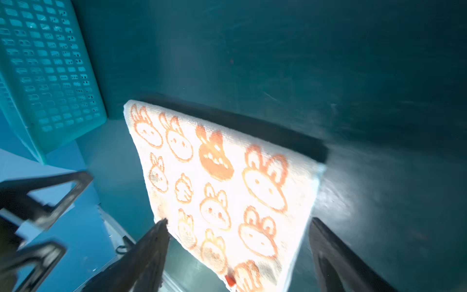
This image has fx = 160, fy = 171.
1. What is the projected distance from the fingertips to the towel seen at 222,192 along the approach direction? Answer in a sentence.
Ignoring sideways offset, the towel seen at 222,192 is ahead of the fingertips along the gripper's pointing direction by 7 cm.
2. Would a move to the left bring the gripper in line with the towel seen at 222,192? Return a boolean.
true
